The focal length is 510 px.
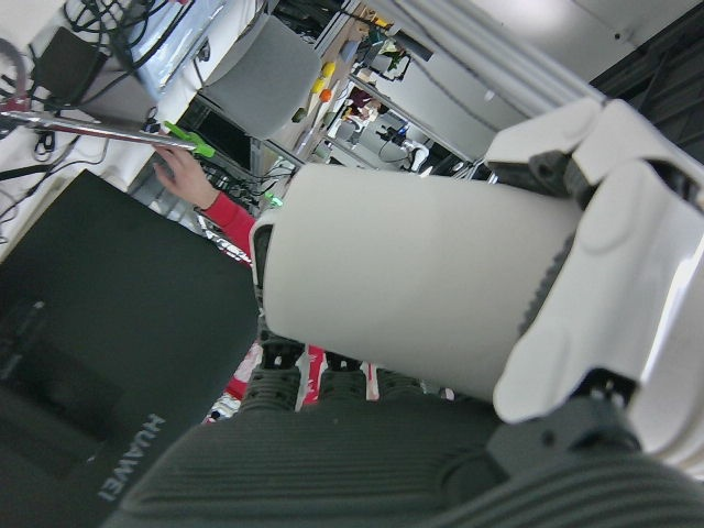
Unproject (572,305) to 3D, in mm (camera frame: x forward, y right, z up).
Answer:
(85, 36, -6)

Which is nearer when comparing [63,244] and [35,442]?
[35,442]

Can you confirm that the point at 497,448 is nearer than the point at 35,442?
Yes

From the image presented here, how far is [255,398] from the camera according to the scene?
15.2cm

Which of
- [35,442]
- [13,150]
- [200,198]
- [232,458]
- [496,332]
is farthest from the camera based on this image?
[200,198]

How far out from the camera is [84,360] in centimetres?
60.3

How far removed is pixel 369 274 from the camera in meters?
0.120

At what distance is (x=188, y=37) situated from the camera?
0.766m

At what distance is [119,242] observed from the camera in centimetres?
65.3

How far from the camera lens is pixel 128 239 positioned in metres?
0.654

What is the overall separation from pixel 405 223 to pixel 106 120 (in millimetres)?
624

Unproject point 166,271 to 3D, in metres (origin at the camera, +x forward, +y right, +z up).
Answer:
(0.643, -0.235, -0.005)

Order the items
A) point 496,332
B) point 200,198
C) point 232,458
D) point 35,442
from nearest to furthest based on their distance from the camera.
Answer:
point 232,458 → point 496,332 → point 35,442 → point 200,198

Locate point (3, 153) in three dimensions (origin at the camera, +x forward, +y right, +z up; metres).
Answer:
(0.491, -0.338, 0.110)

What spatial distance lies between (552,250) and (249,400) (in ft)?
0.309

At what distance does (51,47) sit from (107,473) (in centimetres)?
45.9

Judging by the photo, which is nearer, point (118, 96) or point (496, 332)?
point (496, 332)

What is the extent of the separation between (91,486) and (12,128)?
399mm

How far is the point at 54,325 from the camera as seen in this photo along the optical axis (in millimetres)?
614

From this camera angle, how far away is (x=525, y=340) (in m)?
0.091

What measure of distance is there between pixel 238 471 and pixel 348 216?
0.063m

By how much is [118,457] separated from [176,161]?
0.484 metres

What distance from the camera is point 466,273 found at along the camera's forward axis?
0.115 m
